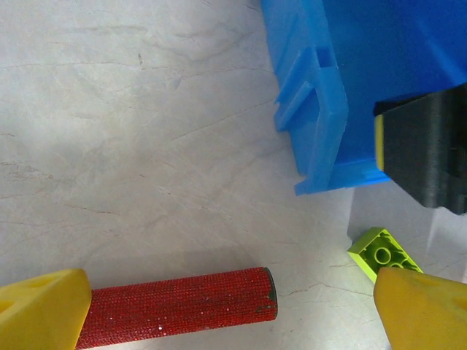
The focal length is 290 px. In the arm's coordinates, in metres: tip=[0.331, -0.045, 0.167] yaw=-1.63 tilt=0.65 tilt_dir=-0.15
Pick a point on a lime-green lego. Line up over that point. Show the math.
Lime-green lego: pixel (376, 251)
Where the gripper would land: (219, 252)
Gap right in the image ≈ 0.124 m
Gap up in the image ≈ 0.000 m
Image right, in the arm's axes = (cos(yaw), sin(yaw)) = (cos(-1.63), sin(-1.63)) = (-0.059, -0.998)
Image up, in the arm's axes = (-sin(yaw), cos(yaw)) = (0.998, -0.059)
Move = gap right · image right + gap up · image up = 0.124 · (-0.059, -0.998) + 0.000 · (0.998, -0.059) = (-0.007, -0.124) m
Target = tip + move = (0.331, -0.045) + (-0.007, -0.124) = (0.324, -0.169) m
Distance to move = √((-0.007)² + (-0.124)²) = 0.124 m
Lined up to begin with (within 0.02 m)? 0.124 ≥ 0.02, so no
